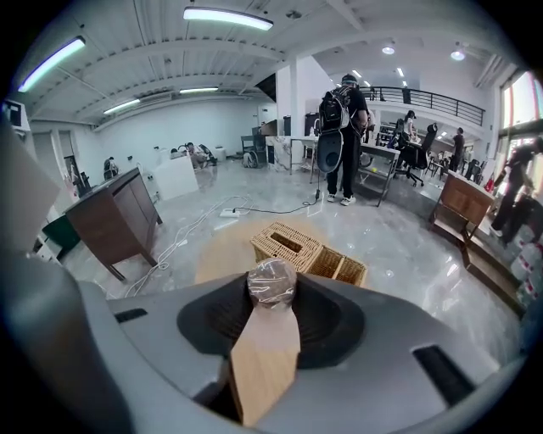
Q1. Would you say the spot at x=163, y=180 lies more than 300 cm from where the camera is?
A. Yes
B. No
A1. B

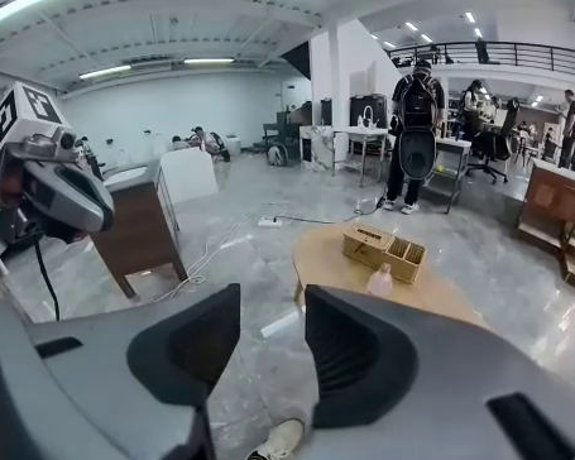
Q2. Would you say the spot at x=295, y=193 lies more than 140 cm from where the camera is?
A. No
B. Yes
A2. B

